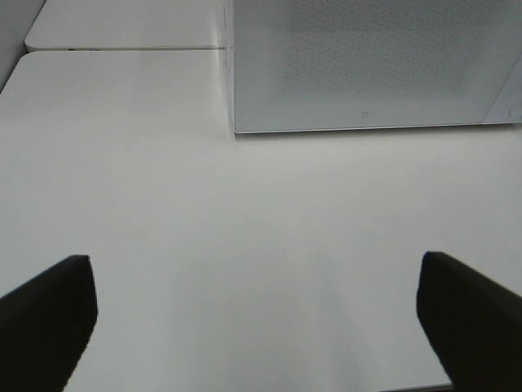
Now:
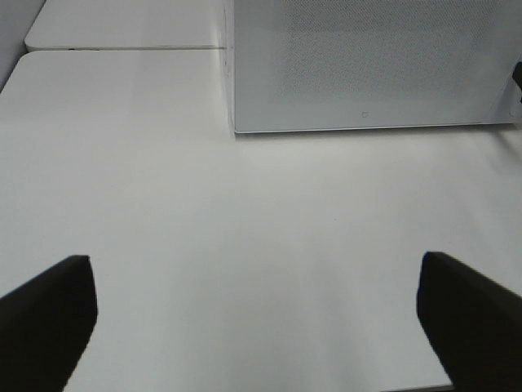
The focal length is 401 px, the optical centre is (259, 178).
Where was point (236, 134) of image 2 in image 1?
[236, 134]
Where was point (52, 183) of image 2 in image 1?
[52, 184]
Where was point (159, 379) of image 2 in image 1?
[159, 380]
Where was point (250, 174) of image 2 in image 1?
[250, 174]
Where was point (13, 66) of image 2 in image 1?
[13, 67]
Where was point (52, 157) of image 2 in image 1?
[52, 157]
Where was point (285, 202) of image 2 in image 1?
[285, 203]
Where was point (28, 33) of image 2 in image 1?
[28, 34]
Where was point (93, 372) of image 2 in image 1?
[93, 374]
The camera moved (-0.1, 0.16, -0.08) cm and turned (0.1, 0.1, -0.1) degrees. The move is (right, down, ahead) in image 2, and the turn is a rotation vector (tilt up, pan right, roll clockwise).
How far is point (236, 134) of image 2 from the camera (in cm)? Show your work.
In image 1: (236, 134)
Lens distortion: small
With the camera's turn undone = (236, 134) rotated by (-0.1, -0.1, 0.1) degrees = (235, 135)
Disparity in x = 235 - 236 = -1 px, too small to triangulate
Depth by eye ~ 54.2 cm
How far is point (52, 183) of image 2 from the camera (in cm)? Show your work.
In image 1: (52, 184)
Lens distortion: small
With the camera's turn undone = (52, 184) rotated by (-0.1, -0.1, 0.1) degrees = (51, 184)
Disparity in x = 51 - 52 = -1 px, too small to triangulate
Depth by eye ~ 47.7 cm
